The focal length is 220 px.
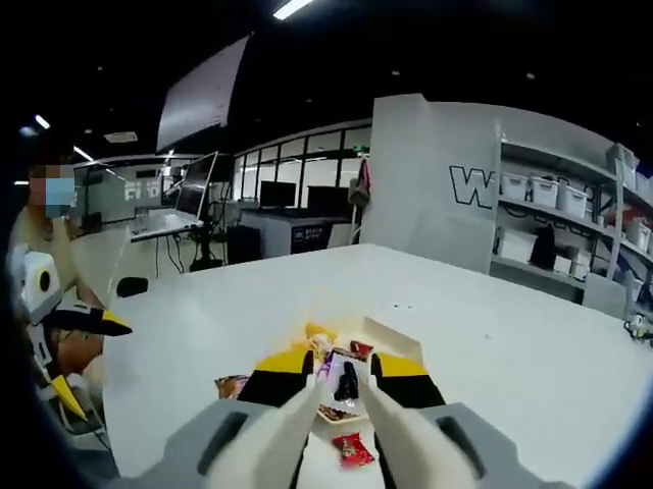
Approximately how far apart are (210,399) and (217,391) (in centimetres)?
1.7

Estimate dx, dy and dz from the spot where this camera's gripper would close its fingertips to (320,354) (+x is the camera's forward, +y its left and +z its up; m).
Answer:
(0.150, 0.037, -0.082)

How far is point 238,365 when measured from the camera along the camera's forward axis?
255 mm

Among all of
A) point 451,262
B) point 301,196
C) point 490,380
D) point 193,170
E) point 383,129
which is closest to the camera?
point 490,380

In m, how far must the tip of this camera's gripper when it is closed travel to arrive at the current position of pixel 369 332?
0.247

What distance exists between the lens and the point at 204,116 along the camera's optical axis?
475 millimetres

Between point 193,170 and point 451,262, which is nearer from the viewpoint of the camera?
point 193,170

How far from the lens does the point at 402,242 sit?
2.638 meters

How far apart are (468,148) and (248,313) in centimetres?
279.5

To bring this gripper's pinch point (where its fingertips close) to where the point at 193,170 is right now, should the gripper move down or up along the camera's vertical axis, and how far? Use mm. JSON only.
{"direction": "up", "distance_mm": 408}

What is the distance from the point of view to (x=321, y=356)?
273 mm

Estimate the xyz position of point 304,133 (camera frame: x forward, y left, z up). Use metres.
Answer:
(3.996, 0.733, 2.590)

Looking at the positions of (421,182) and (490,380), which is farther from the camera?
(421,182)

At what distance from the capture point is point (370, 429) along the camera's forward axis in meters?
0.182

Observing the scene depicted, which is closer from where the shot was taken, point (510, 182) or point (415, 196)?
point (510, 182)

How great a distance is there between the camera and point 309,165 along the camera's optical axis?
4.126m

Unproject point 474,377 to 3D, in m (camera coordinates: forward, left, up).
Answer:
(0.255, -0.219, -0.196)

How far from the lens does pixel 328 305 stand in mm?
476

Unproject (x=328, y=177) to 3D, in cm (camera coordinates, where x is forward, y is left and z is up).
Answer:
(391.8, 21.2, 149.5)

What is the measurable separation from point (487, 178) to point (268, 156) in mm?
4734

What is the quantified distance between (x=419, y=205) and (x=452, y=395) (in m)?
2.515

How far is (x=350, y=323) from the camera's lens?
14.46 inches

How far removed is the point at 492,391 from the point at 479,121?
9.594 ft

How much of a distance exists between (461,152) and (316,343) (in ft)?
8.990

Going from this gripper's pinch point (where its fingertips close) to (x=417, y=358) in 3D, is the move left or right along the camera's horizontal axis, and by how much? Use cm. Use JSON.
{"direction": "right", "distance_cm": 10.5}

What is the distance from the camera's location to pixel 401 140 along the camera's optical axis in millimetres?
2381

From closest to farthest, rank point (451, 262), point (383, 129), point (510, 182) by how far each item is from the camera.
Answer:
point (451, 262), point (510, 182), point (383, 129)
